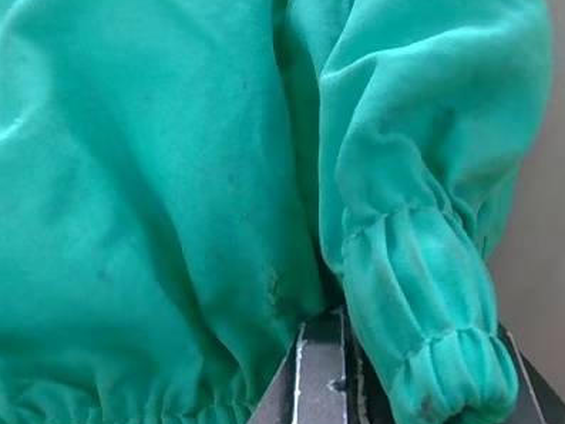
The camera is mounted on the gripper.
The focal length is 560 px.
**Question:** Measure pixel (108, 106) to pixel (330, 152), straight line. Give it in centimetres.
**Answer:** 4.5 centimetres.

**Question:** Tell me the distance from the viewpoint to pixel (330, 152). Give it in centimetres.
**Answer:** 7.7 centimetres.

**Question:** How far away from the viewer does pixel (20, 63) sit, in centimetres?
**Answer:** 10.3 centimetres.

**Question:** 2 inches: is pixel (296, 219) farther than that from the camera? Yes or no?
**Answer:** Yes.

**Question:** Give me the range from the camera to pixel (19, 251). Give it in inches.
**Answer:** 3.8 inches.

